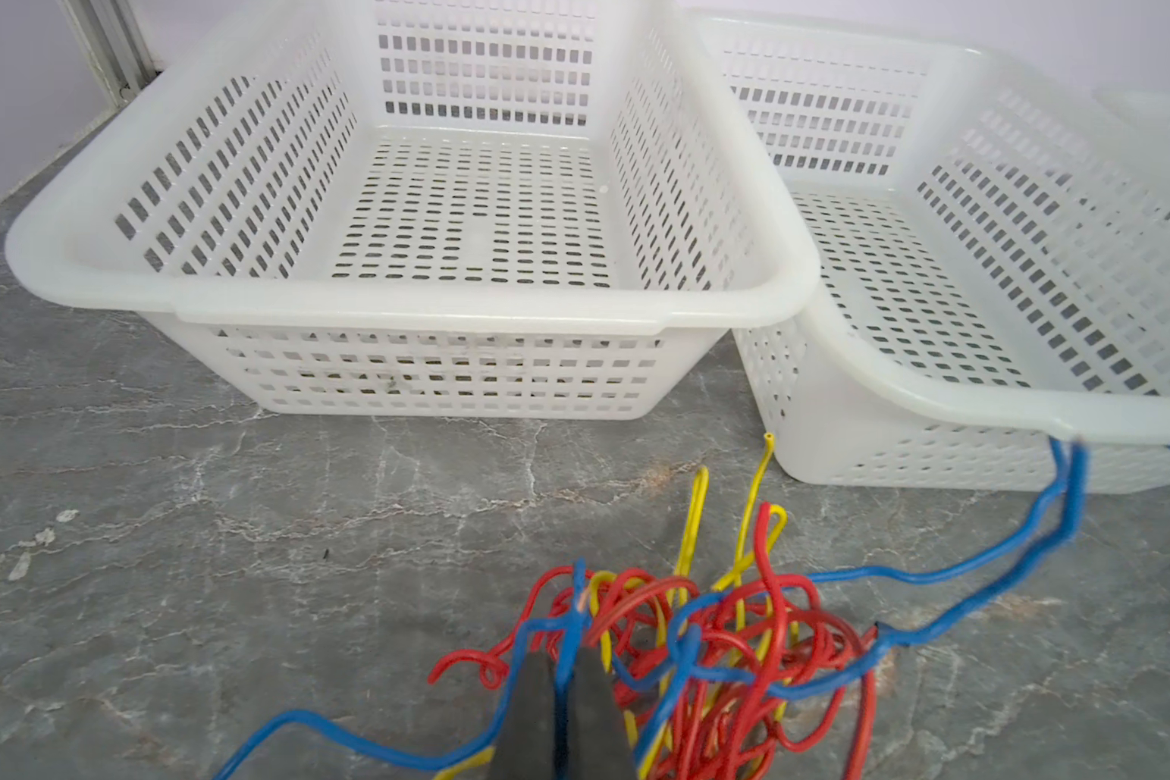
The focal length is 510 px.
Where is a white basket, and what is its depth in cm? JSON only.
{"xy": [440, 198], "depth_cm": 36.5}
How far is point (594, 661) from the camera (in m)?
0.087
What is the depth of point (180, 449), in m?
0.234
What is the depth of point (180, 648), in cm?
18.6
